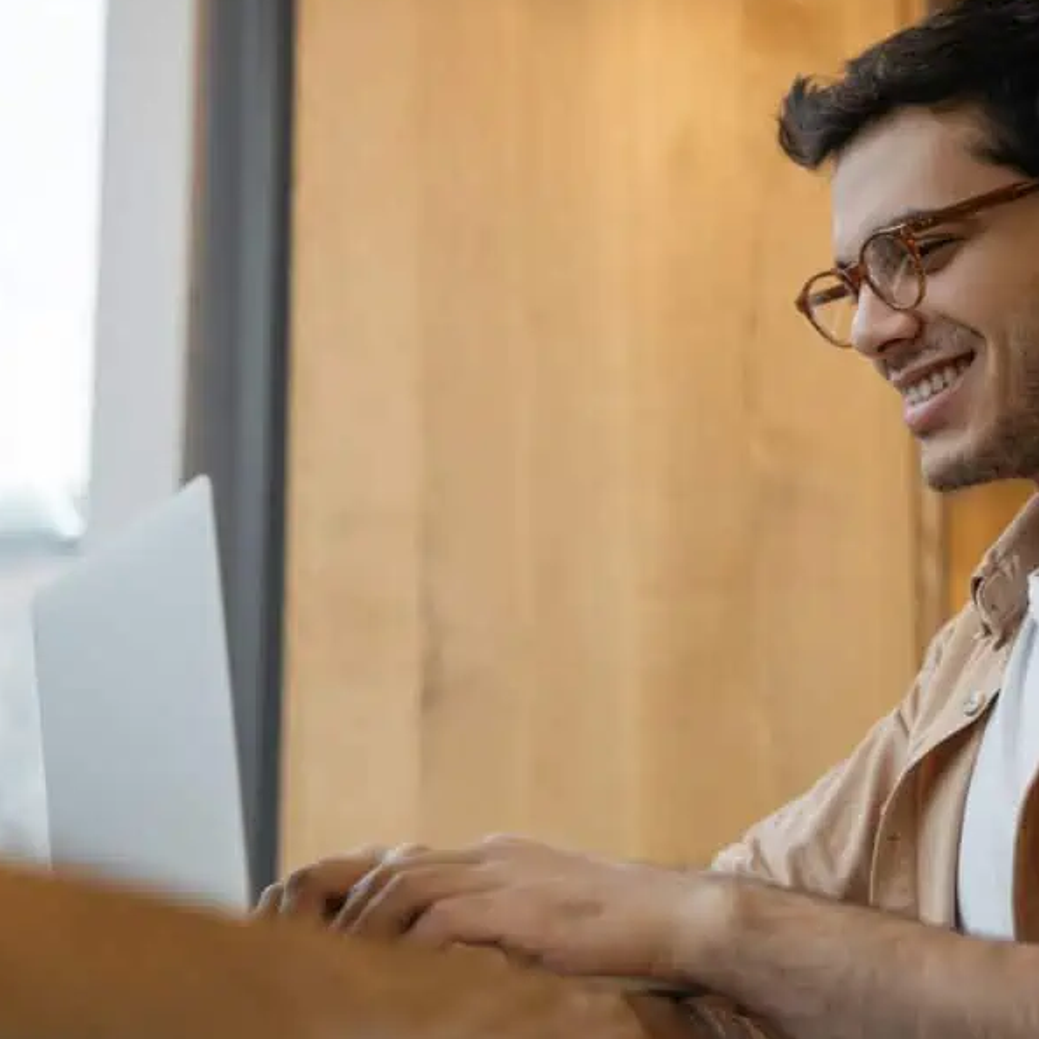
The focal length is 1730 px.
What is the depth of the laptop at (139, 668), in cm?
83.7
